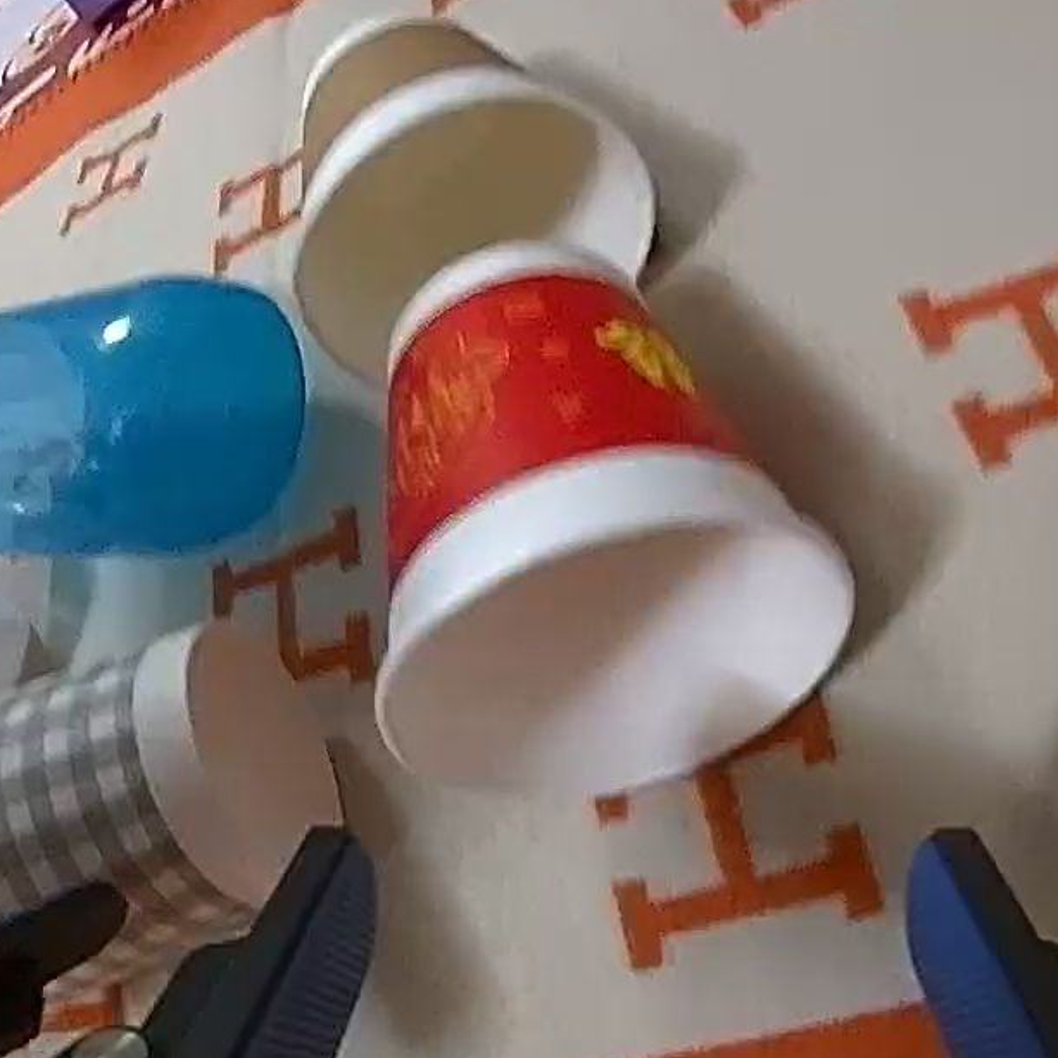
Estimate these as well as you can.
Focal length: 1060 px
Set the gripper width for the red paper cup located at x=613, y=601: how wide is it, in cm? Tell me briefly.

Something like 6.3 cm.

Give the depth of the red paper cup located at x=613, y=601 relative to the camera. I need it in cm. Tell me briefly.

It's about 16.8 cm away.

